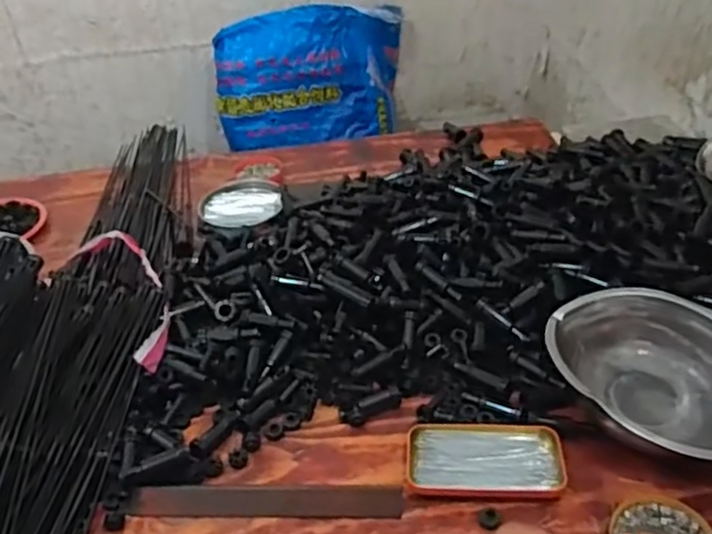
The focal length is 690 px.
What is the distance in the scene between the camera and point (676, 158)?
106.4 centimetres

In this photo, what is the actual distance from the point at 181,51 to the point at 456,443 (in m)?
1.607

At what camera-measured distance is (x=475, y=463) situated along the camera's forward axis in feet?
2.152

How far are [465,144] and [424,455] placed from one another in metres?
0.672

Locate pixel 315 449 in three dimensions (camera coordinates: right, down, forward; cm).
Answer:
(-4.1, 18.6, 69.8)

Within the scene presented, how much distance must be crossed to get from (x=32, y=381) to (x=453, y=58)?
1689 mm

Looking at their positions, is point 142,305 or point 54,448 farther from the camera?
point 142,305

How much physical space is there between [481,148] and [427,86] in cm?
100.6

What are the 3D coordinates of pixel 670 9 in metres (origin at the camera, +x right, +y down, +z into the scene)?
(0.552, -0.453, 1.227)

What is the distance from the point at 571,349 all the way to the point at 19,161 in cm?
188.1

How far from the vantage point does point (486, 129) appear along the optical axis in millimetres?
1239

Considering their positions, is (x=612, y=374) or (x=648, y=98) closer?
(x=612, y=374)

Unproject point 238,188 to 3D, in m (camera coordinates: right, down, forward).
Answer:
(-0.188, -0.125, 1.103)

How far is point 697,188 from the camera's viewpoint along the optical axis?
0.969 m

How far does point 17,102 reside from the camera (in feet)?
6.484

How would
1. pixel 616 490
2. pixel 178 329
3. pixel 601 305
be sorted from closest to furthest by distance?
pixel 616 490, pixel 601 305, pixel 178 329

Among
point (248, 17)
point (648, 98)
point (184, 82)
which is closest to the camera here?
point (648, 98)

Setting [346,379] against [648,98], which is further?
[648,98]

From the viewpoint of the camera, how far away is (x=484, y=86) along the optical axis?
2148mm

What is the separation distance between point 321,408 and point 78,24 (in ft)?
4.977

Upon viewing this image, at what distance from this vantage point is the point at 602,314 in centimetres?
71.4

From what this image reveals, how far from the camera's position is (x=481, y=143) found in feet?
3.897

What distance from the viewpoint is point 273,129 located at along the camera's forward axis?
1886 millimetres
